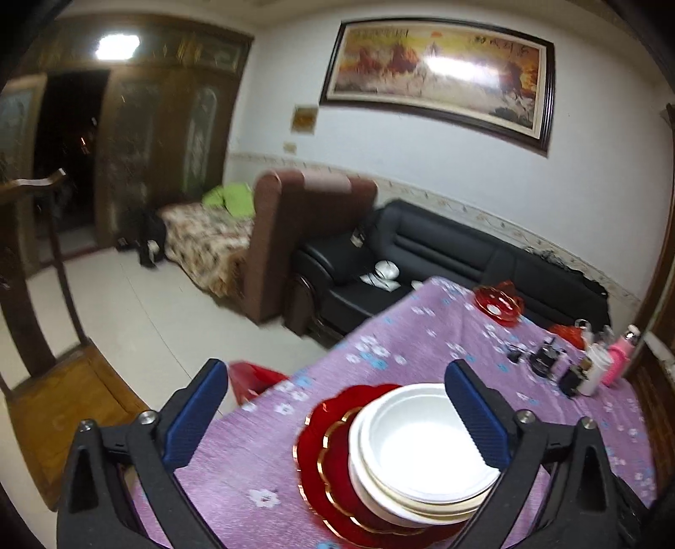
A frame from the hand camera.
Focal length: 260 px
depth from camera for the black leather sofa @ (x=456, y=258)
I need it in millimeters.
About 1495 mm
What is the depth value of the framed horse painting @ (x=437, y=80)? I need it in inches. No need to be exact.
About 54 in
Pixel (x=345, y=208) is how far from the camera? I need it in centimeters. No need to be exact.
About 164 cm
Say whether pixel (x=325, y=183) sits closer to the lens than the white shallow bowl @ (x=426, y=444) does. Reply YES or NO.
NO
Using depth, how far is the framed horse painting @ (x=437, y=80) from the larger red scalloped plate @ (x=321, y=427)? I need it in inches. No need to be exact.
About 85 in
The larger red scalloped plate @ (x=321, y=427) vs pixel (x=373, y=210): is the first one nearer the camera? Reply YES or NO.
YES
